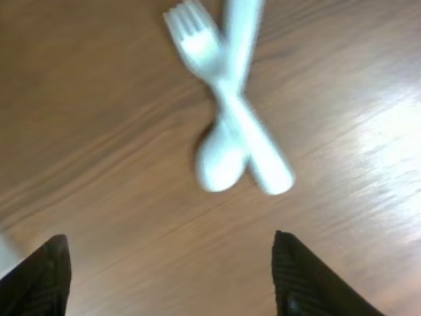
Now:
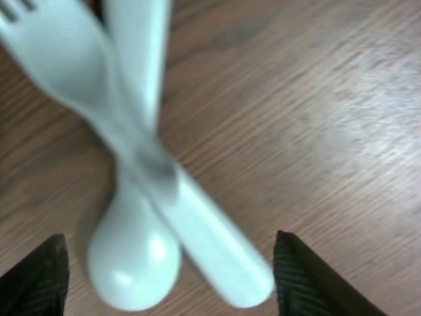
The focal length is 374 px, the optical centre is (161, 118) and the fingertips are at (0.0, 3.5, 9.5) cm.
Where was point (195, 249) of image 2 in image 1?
[251, 160]
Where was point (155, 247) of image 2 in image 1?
[231, 154]
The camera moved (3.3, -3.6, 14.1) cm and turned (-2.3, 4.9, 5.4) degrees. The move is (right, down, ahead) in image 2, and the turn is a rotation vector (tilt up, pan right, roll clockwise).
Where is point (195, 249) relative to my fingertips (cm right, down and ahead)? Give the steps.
Same point in image 1: (251, 160)
Lens distortion: small
With the camera's turn undone = (251, 160) rotated by (2.3, -4.9, -5.4) degrees = (220, 137)
Parallax in y = 137 - 249 = -112 px
Pixels from centre = 137 - 118 = 19 px
Depth = (focal length * move down - pixels from centre * move ahead) / parallax = (374 * (-3.6) - 19 * 14.1) / (-112) = (-1346.4 - 267.9) / (-112) = -1614.3 / (-112) = 14.4 cm
Right of the camera = (x - centre x) * depth / focal length = (195 - 161) * 14.4 / 374 = 1.3 cm
Down from the camera = (y - centre y) * depth / focal length = (249 - 118) * 14.4 / 374 = 5.0 cm
From the fingertips = (right, down, depth) - fingertips = (1.3, 5.0, 14.4) - (0.0, 3.5, 9.5) = (1.3, 1.5, 4.9) cm
If I closed now, would that point be between the fingertips? no
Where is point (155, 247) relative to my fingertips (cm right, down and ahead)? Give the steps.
Same point in image 1: (231, 154)
Lens distortion: small
With the camera's turn undone = (231, 154) rotated by (2.3, -4.9, -5.4) degrees = (201, 133)
Parallax in y = 133 - 247 = -114 px
Pixels from centre = 133 - 118 = 15 px
Depth = (focal length * move down - pixels from centre * move ahead) / parallax = (374 * (-3.6) - 15 * 14.1) / (-114) = (-1346.4 - 211.5) / (-114) = -1557.9 / (-114) = 13.7 cm
Right of the camera = (x - centre x) * depth / focal length = (155 - 161) * 13.7 / 374 = -0.2 cm
Down from the camera = (y - centre y) * depth / focal length = (247 - 118) * 13.7 / 374 = 4.7 cm
From the fingertips = (right, down, depth) - fingertips = (-0.2, 4.7, 13.7) - (0.0, 3.5, 9.5) = (-0.2, 1.2, 4.2) cm
If I closed now, would that point be between the fingertips? no
